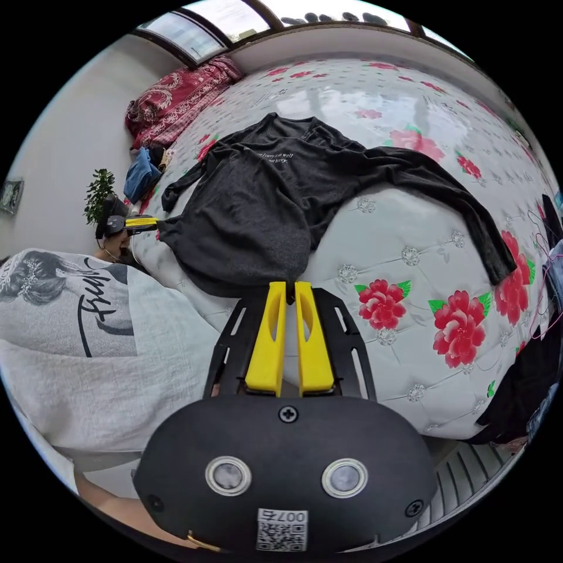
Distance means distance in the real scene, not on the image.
Pixel (209, 241) and pixel (407, 392) sit about 0.458 m from each other.
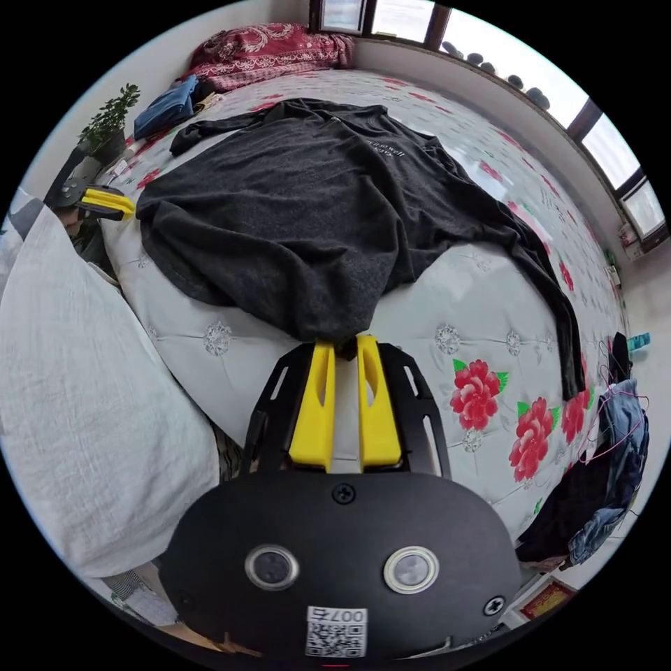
Pixel (343, 221) and pixel (186, 332) sit about 0.195 m from each other.
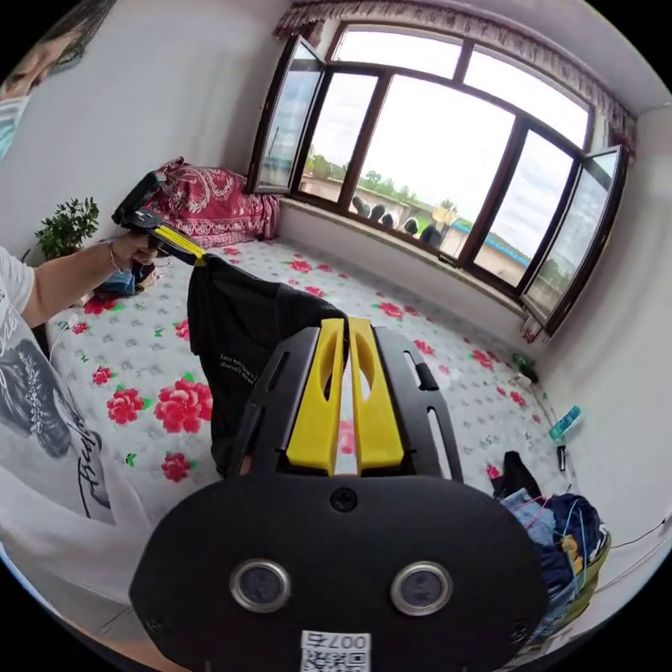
Pixel (310, 230) and pixel (361, 222) sit about 0.436 m from each other.
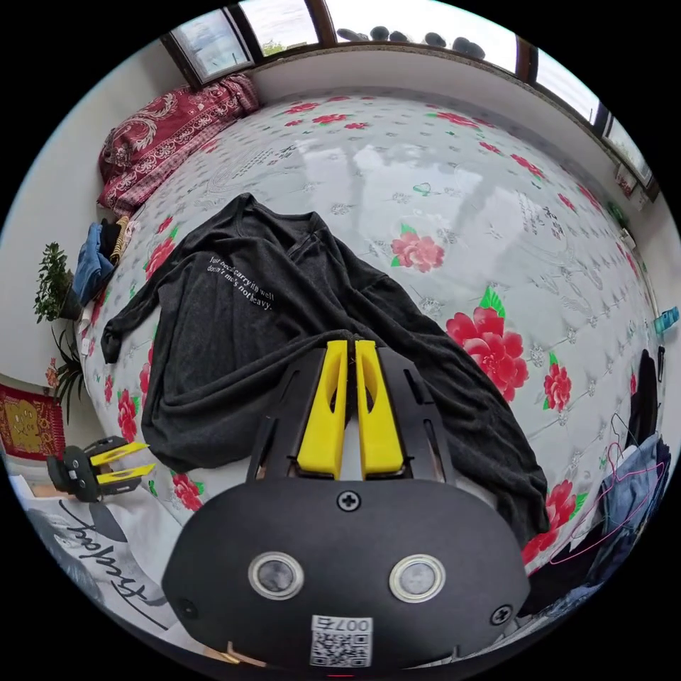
Pixel (233, 257) and pixel (437, 282) sit about 0.302 m from each other.
